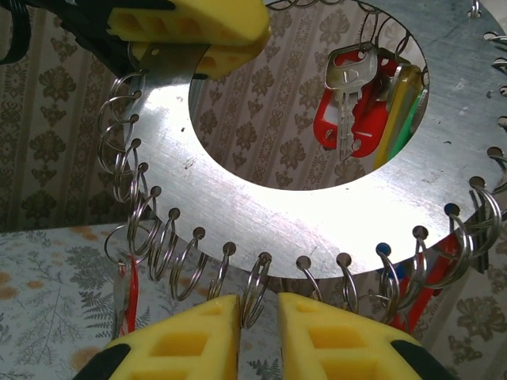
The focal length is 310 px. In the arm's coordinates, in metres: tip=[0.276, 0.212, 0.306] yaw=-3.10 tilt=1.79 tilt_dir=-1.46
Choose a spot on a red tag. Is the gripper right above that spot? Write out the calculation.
Red tag: at (326, 119)
Going straight down, the gripper lands at: (259, 307)
Error right in the image ≈ 0.017 m
Error up in the image ≈ 0.073 m
Image right, in the arm's axes = (cos(yaw), sin(yaw)) = (cos(-3.10), sin(-3.10)) = (-0.999, -0.042)
Image up, in the arm's axes = (-sin(yaw), cos(yaw)) = (0.042, -0.999)
Move = error right * image right + error up * image up = 0.017 * (-0.999, -0.042) + 0.073 * (0.042, -0.999) = (-0.014, -0.074) m
New position = tip + move = (0.276, 0.212) + (-0.014, -0.074) = (0.262, 0.138) m
Length of the move = sqrt((-0.014)^2 + (-0.074)^2) = 0.075 m
Lined up (within 0.02 m)? 0.075 >= 0.02, so no
